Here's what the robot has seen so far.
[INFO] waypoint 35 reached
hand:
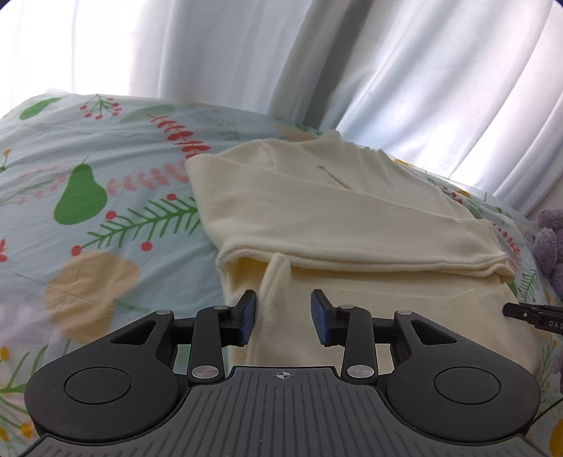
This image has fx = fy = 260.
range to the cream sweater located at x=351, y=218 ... 254 mm
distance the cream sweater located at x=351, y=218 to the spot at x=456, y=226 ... 196 mm
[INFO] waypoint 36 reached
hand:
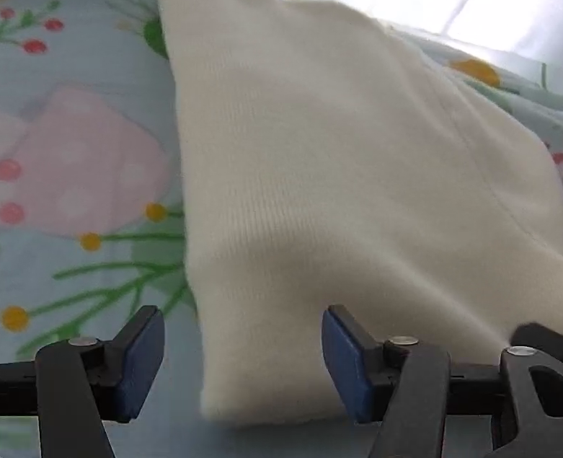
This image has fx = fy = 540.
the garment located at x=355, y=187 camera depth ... 228 mm
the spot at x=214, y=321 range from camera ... 187 mm
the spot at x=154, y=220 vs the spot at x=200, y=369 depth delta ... 32 mm
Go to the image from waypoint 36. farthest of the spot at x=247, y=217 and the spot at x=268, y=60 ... The spot at x=268, y=60
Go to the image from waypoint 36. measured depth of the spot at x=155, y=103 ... 276 mm
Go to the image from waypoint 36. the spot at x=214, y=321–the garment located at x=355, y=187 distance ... 84 mm
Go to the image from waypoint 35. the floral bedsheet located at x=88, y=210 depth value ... 187 mm
